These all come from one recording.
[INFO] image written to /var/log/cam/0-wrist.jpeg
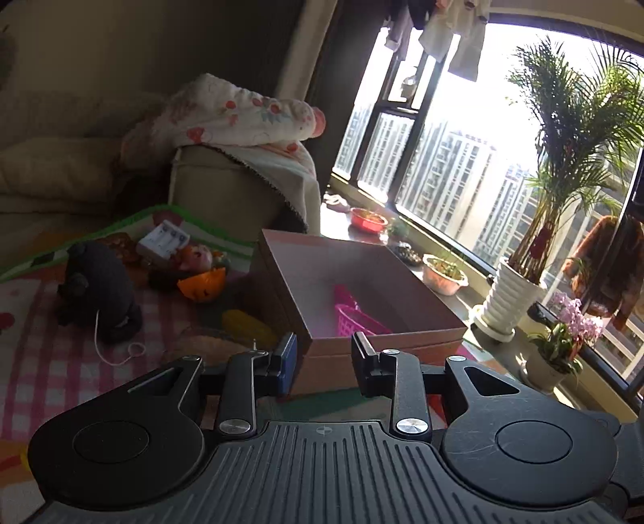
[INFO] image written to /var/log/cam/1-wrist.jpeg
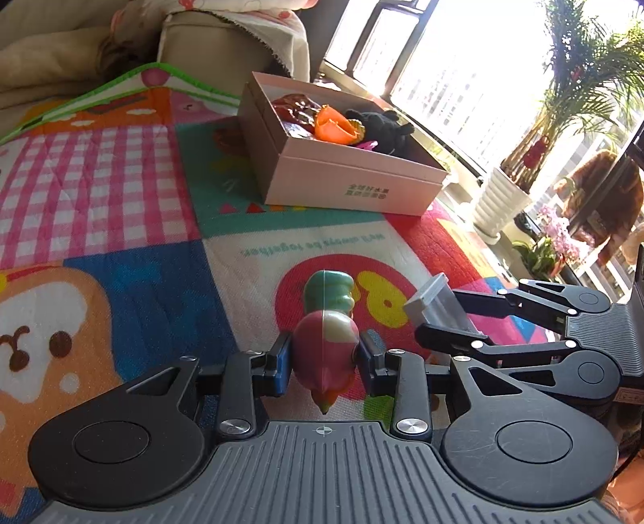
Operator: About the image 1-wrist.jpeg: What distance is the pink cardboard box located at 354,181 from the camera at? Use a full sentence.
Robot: The z-distance from the camera to the pink cardboard box located at 354,181 is 0.263 meters.
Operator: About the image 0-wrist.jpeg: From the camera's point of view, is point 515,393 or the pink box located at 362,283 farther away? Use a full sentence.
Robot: Ranking the pink box located at 362,283 and point 515,393 by depth, the farther comes out as the pink box located at 362,283.
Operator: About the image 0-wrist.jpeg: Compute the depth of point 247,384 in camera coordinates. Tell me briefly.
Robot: Point 247,384 lies at roughly 0.078 meters from the camera.
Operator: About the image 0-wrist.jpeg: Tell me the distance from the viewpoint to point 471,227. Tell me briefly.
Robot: The range from the camera to point 471,227 is 2.185 meters.
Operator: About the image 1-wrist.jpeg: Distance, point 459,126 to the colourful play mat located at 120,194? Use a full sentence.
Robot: The colourful play mat located at 120,194 lies at a distance from point 459,126 of about 2.444 meters.
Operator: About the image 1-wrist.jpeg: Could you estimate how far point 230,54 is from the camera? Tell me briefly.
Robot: Along the camera's viewing axis, point 230,54 is 0.361 meters out.
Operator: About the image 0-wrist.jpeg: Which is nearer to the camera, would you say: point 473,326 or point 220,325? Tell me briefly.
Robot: Depth-wise, of point 473,326 and point 220,325, the nearer is point 220,325.
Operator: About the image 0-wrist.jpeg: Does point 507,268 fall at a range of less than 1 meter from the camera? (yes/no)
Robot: no
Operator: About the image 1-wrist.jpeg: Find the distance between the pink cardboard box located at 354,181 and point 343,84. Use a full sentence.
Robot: The pink cardboard box located at 354,181 and point 343,84 sit about 3.058 meters from each other.
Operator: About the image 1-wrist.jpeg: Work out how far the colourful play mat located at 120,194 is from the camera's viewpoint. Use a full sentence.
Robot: The colourful play mat located at 120,194 appears at a camera distance of 0.199 meters.
